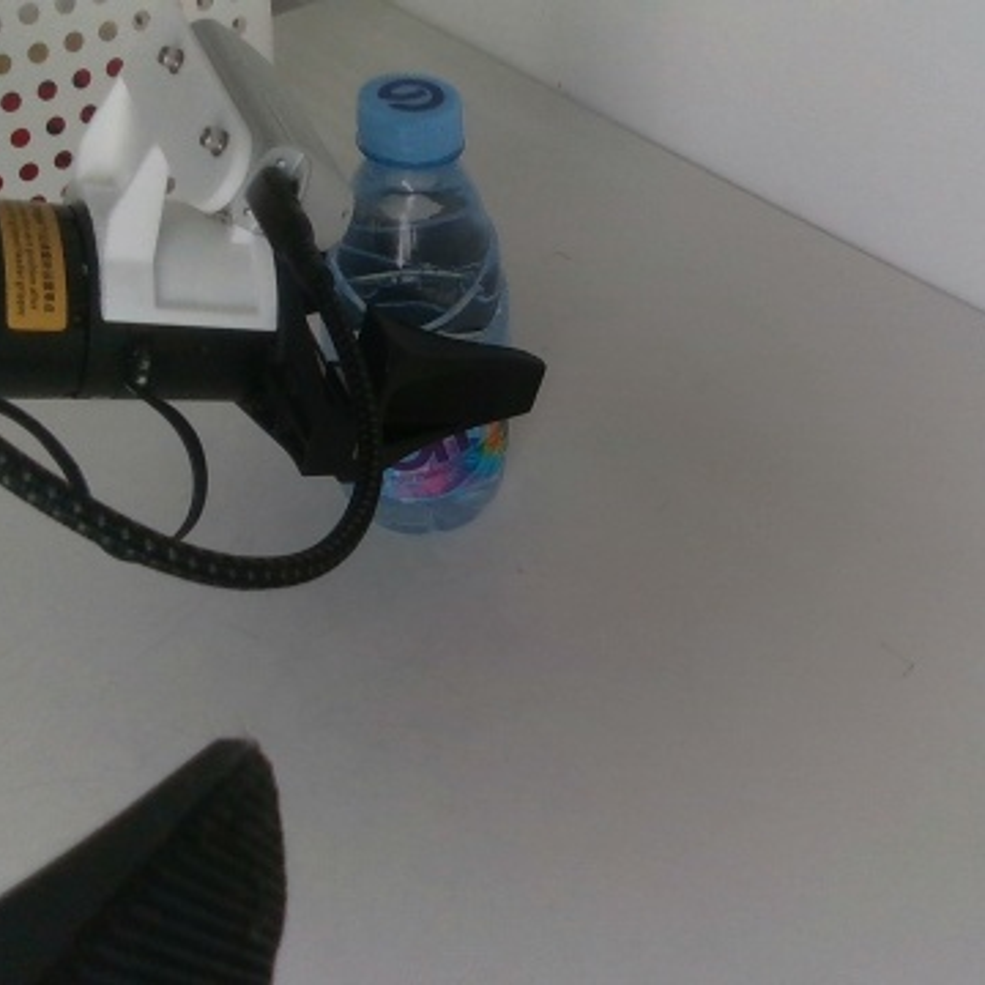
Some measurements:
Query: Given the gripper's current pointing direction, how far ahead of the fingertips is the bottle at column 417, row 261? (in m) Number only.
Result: 0.295
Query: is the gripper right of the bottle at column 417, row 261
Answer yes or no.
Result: Yes
